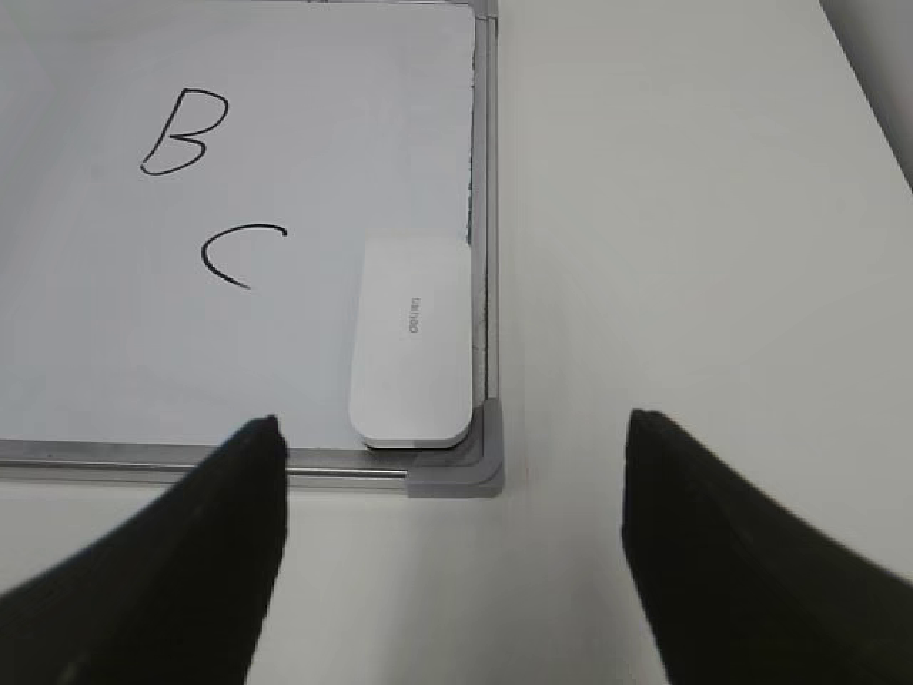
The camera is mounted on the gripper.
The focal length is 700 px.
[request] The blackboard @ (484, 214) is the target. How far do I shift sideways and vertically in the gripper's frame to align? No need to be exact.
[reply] Right by 3 cm / down by 5 cm
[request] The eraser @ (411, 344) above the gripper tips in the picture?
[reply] Yes
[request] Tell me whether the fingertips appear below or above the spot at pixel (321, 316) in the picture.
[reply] Below
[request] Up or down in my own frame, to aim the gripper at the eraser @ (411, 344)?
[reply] Down
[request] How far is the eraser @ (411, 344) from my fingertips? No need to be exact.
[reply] About 25 cm
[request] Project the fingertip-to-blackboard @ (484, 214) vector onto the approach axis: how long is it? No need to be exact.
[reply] About 34 cm
